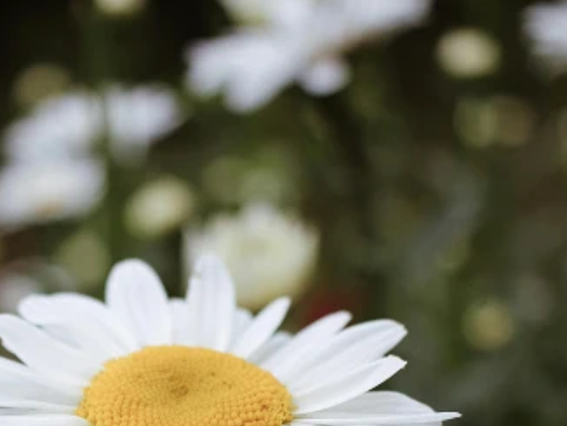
What's the camera's distance to the yellow disc floret near x=185, y=411 (millimeters)? Leave out the unit. 238
